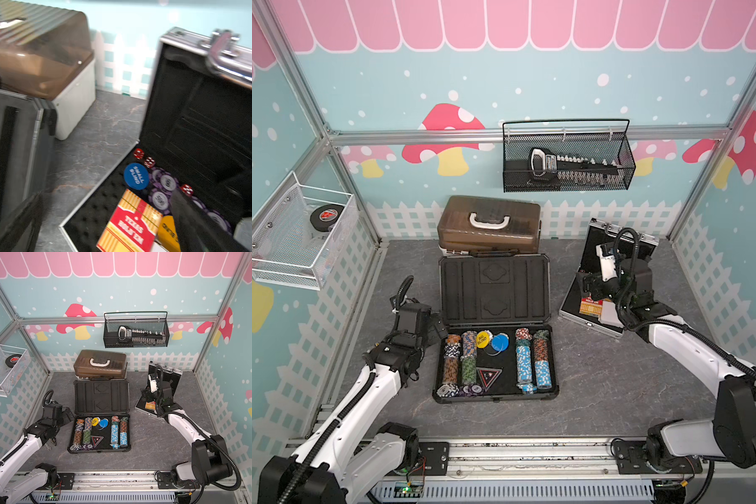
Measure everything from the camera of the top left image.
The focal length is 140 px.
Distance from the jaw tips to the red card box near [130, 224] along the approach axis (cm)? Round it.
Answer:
7 centimetres
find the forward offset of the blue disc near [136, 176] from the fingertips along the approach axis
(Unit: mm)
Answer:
144 millimetres
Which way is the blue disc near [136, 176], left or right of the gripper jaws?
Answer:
right
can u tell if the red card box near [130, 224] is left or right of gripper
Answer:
right
